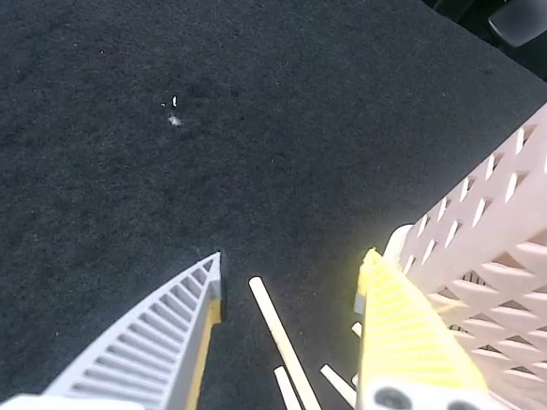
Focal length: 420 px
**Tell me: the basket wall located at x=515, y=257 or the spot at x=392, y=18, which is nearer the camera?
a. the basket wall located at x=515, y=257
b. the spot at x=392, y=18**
a

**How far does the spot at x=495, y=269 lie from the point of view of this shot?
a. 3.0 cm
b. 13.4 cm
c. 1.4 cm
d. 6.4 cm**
b

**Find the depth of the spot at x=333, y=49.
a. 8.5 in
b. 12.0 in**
b

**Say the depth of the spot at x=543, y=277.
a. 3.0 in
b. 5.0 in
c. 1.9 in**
b

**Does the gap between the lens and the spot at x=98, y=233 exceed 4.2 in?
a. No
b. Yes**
b

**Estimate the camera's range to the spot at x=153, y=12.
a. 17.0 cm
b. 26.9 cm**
b

